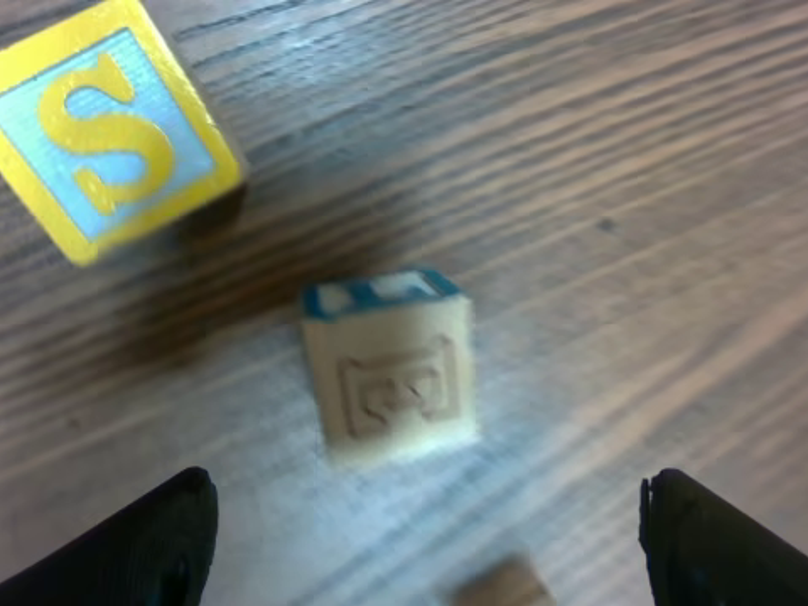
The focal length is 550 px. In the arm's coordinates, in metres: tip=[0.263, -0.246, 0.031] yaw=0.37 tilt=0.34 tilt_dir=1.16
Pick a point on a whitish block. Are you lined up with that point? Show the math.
Whitish block: pixel (385, 328)
Where the gripper would land: (407, 474)
Offset right in the picture ≈ -0.004 m
Offset up in the picture ≈ 0.028 m
Picture right, in the arm's axes = (cos(yaw), sin(yaw)) = (cos(0.37), sin(0.37)) = (0.932, 0.362)
Picture up, in the arm's axes = (-sin(yaw), cos(yaw)) = (-0.362, 0.932)
Move = offset right * picture right + offset up * picture up = -0.004 * (0.932, 0.362) + 0.028 * (-0.362, 0.932) = (-0.014, 0.025) m
Goal = tip + move = (0.263, -0.246) + (-0.014, 0.025) = (0.249, -0.221) m
Distance to move = sqrt((-0.014)^2 + 0.025^2) = 0.029 m
Lined up (within 0.02 m)? 0.029 >= 0.02, so no
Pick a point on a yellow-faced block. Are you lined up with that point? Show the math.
Yellow-faced block: pixel (78, 107)
Where the gripper would land: (407, 474)
Offset right in the picture ≈ -0.048 m
Offset up in the picture ≈ 0.064 m
Picture right, in the arm's axes = (cos(yaw), sin(yaw)) = (cos(0.37), sin(0.37)) = (0.932, 0.362)
Picture up, in the arm's axes = (-sin(yaw), cos(yaw)) = (-0.362, 0.932)
Move = offset right * picture right + offset up * picture up = -0.048 * (0.932, 0.362) + 0.064 * (-0.362, 0.932) = (-0.068, 0.042) m
Goal = tip + move = (0.263, -0.246) + (-0.068, 0.042) = (0.195, -0.204) m
Distance to move = sqrt((-0.068)^2 + 0.042^2) = 0.080 m
Lined up (within 0.02 m)? 0.080 >= 0.02, so no
